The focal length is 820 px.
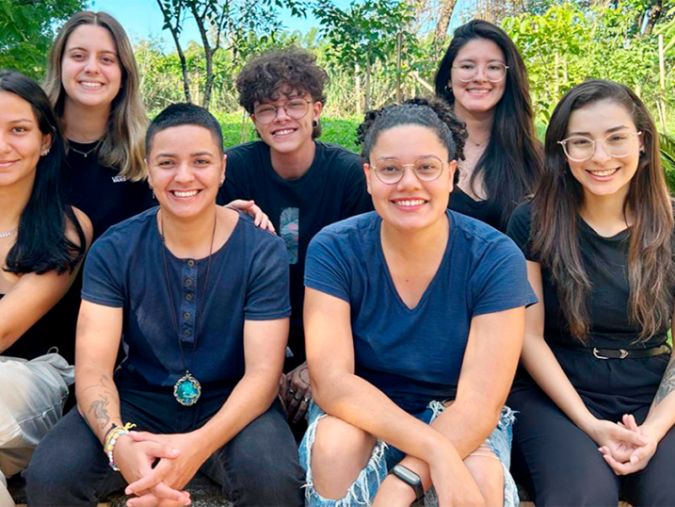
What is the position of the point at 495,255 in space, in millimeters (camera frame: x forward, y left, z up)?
(2503, -475, -7)

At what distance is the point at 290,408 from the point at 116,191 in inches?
46.1

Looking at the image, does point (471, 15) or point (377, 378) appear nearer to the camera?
point (377, 378)

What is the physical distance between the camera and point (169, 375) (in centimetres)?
262

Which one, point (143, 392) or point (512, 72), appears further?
point (512, 72)

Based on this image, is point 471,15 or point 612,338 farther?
point 471,15

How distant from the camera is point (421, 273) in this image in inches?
100

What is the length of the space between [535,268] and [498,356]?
0.50 m

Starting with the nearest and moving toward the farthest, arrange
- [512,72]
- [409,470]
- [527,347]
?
[409,470], [527,347], [512,72]

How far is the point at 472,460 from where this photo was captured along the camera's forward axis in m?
2.32

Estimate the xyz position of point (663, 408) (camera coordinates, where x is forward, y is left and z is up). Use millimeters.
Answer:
(2571, -992, -473)

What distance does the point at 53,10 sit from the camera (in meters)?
11.7

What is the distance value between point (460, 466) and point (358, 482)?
296 mm

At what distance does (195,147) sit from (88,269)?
53cm

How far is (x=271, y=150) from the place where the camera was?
3.45 metres

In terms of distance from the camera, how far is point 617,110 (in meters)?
2.73

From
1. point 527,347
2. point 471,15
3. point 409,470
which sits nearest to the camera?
point 409,470

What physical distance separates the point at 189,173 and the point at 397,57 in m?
7.04

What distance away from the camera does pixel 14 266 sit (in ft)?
8.96

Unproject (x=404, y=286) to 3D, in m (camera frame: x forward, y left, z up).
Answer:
(2.55, -0.21, -0.10)

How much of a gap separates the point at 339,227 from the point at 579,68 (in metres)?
9.00

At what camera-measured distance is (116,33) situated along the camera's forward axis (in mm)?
3421

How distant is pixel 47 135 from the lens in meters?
2.95
